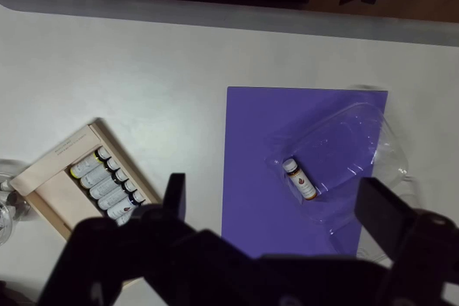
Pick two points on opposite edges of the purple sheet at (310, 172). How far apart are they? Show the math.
True size ≈ 31.8 cm
Edges: (224, 170), (405, 175)
Size in pixels = √((405 - 224)² + (175 - 170)²) = 181 px
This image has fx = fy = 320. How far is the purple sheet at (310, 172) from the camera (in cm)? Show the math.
Depth = focal length · true size / size in pixels = 320 · 31.8 / 181 = 56.2 cm
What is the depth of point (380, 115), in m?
0.526
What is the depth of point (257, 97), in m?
0.520
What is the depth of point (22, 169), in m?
0.567
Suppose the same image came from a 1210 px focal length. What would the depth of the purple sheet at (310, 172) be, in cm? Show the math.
Depth = focal length · true size / size in pixels = 1210 · 31.8 / 181 = 212.6 cm
